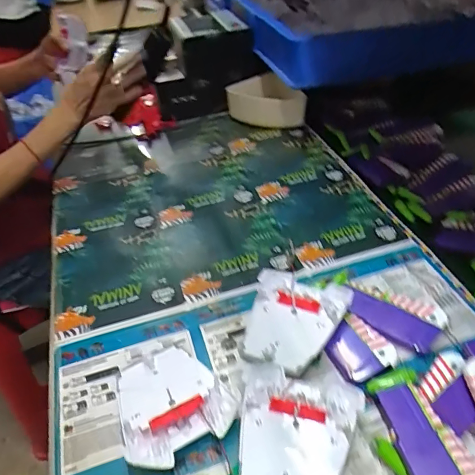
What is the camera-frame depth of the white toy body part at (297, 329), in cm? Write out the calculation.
Edge pixels: (310, 285), (287, 374)
True span parallel to the image plane ~ 9.5 cm
Apparent span = sqrt((310 - 287)**2 + (374 - 285)**2) = 92 px
Focal length ~ 430 px
Distance = focal length * true span / apparent span = 430 * 9.5 / 92 = 44.4 cm
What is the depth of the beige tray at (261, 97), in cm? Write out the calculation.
Edge pixels: (227, 100), (306, 100)
True span parallel to the image plane ~ 14.6 cm
Apparent span = 306 - 227 = 79 px
Distance = focal length * true span / apparent span = 430 * 14.6 / 79 = 79.5 cm
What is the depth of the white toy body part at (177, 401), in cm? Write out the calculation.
Edge pixels: (172, 346), (172, 468)
True span parallel to the image plane ~ 11.1 cm
Apparent span = 468 - 346 = 122 px
Distance = focal length * true span / apparent span = 430 * 11.1 / 122 = 39.1 cm
